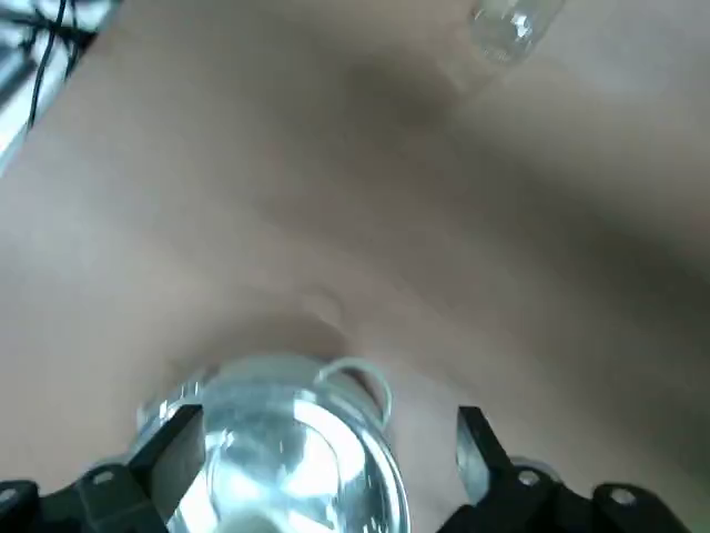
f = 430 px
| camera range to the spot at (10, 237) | 0.459 m |
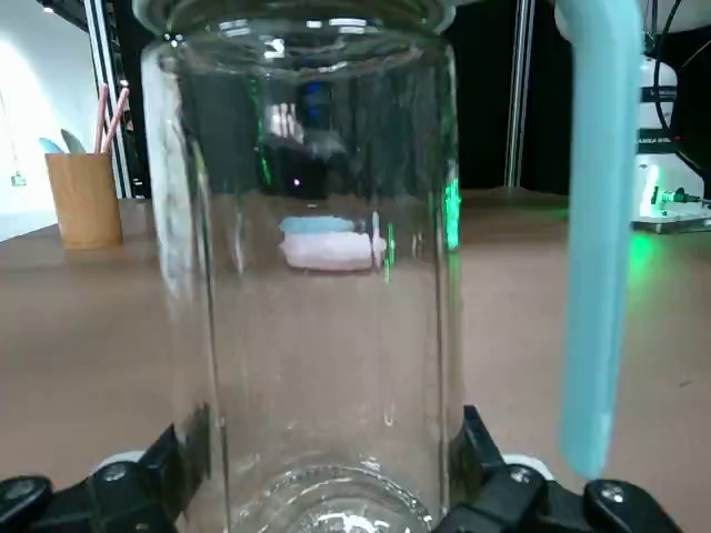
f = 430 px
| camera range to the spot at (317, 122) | 0.091 m |
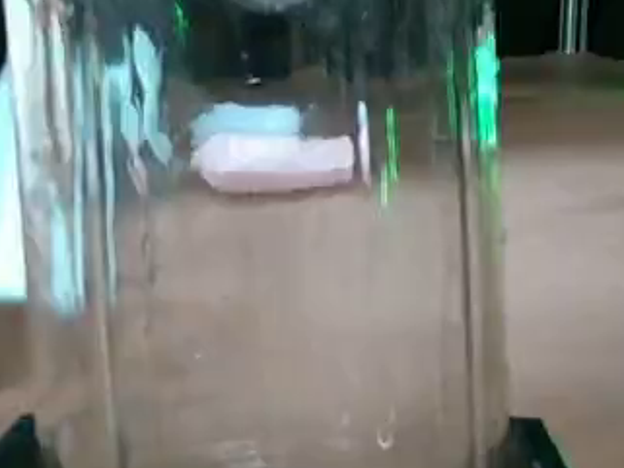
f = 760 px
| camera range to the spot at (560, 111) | 0.766 m |
